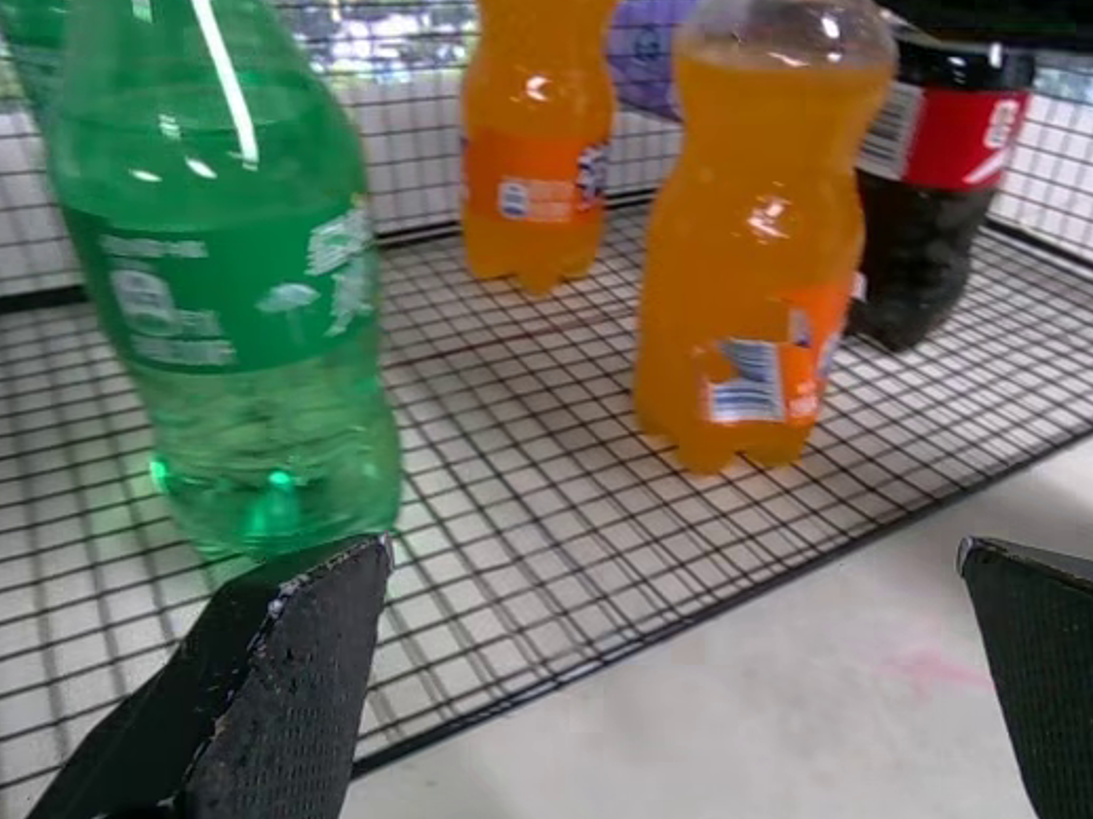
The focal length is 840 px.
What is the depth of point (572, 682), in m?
0.20
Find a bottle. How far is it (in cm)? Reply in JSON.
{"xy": [207, 163], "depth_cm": 16.0}
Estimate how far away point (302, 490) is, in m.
0.21
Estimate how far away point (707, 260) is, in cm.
23.3
